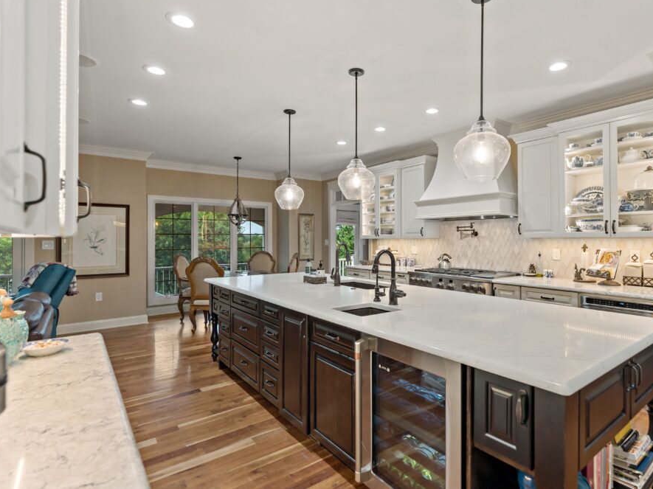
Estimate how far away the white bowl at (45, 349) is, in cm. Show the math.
Edge pixels: (22, 351), (67, 345)
True span: about 17.6 cm
Span in pixels = sqrt((67 - 22)^2 + (351 - 345)^2) = 45 px
Focal length: about 390 px
Distance from the camera = focal length * true span / span in pixels = 390 * 17.6 / 45 = 152.5 cm
